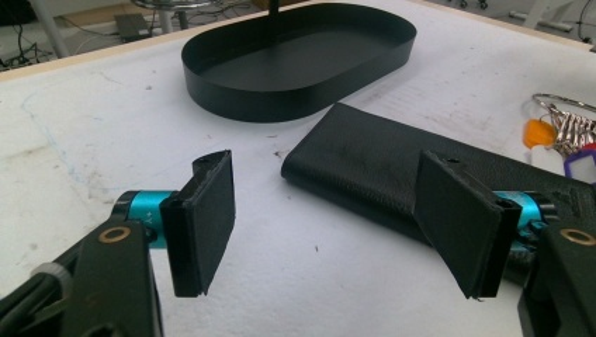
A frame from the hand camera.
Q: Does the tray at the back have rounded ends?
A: Yes, it does.
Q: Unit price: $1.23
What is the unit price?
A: The unit price is $1.23.
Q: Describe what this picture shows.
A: A gripper with two black jaws is held over a white table that has a black leather-look wallet, a black oval tray and a bunch of keys on it.
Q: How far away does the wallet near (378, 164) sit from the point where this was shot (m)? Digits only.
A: 0.200
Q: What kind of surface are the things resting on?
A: They are resting on a white tabletop with some marks and smudges on it.
